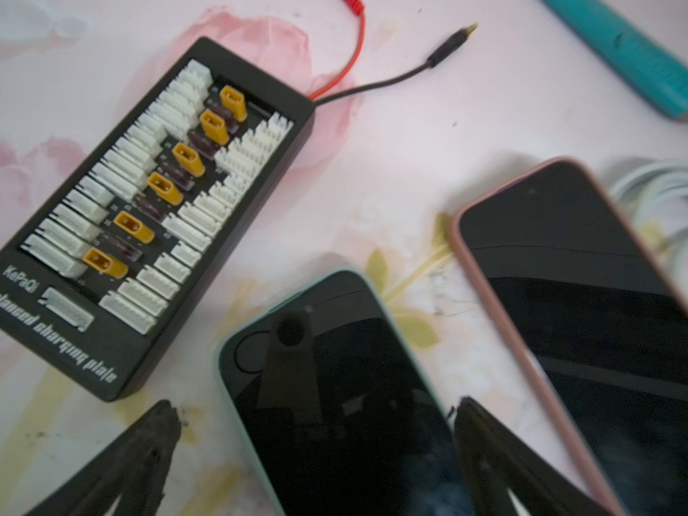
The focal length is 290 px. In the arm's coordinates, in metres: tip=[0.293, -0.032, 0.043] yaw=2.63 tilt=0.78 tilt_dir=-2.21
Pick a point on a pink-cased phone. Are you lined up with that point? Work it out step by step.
Pink-cased phone: at (603, 493)
Going straight down, the gripper lands at: (311, 406)
Error right in the image ≈ 0.125 m
Error up in the image ≈ -0.034 m
Image right, in the arm's axes = (cos(yaw), sin(yaw)) = (cos(2.63), sin(2.63)) = (-0.872, 0.490)
Image up, in the arm's axes = (-sin(yaw), cos(yaw)) = (-0.490, -0.872)
Move = error right × image right + error up × image up = 0.125 × (-0.872, 0.490) + (-0.034) × (-0.490, -0.872) = (-0.092, 0.091) m
Target = tip + move = (0.293, -0.032) + (-0.092, 0.091) = (0.201, 0.059) m
Distance to move = √((-0.092)² + 0.091²) = 0.129 m
Lined up (within 0.02 m)? 0.129 ≥ 0.02, so no
